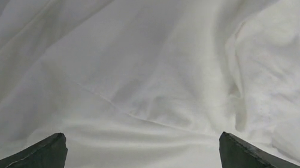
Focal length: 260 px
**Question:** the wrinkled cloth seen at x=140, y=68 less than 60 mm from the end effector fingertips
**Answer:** Yes.

